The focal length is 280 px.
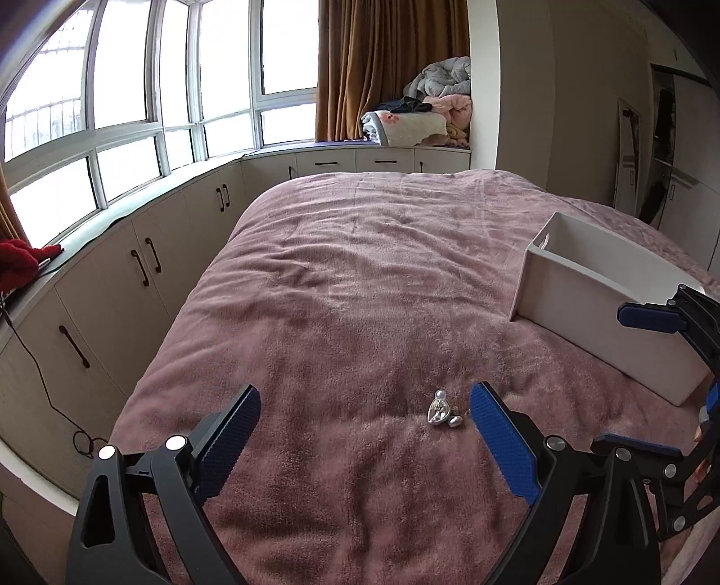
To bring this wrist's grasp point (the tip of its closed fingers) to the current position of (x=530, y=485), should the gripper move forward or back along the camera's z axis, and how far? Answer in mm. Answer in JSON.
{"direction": "back", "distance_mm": 73}

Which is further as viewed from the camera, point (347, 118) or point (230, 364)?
point (347, 118)

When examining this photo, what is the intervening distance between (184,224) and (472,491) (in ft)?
3.830

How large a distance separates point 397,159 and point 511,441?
5.605 ft

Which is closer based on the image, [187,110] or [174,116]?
[174,116]

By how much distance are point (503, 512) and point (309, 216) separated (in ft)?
1.733

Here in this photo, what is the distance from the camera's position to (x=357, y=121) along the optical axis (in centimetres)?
163.5

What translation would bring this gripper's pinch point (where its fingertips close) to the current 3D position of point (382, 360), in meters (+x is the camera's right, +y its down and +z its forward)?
(0.018, 0.010, 0.116)

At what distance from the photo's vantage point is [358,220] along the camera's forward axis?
489 mm

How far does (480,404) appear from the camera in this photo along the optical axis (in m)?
0.105

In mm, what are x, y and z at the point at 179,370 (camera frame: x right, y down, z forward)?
(-183, 60, 229)

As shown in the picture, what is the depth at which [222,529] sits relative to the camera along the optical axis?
122 millimetres

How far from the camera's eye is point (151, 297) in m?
0.706

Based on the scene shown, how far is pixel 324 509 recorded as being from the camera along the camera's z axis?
14.8 cm

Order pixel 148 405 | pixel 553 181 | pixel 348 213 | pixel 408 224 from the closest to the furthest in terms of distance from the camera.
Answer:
pixel 148 405, pixel 408 224, pixel 348 213, pixel 553 181

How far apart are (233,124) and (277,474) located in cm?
249.4

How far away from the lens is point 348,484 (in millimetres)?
163

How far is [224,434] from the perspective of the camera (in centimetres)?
7.9

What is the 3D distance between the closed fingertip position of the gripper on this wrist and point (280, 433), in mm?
102

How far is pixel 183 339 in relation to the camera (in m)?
0.272

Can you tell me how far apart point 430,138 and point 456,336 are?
1.597m

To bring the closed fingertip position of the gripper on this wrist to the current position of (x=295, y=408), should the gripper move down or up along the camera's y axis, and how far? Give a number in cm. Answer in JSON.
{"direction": "down", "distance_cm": 4.3}

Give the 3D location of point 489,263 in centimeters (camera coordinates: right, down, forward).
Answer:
(18.6, -7.0, 37.3)

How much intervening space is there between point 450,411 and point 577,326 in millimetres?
188

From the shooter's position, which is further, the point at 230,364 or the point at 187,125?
the point at 187,125

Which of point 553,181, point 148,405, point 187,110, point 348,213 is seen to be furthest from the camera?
point 187,110

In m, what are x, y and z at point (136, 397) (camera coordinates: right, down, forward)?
(-0.235, 0.090, 0.205)
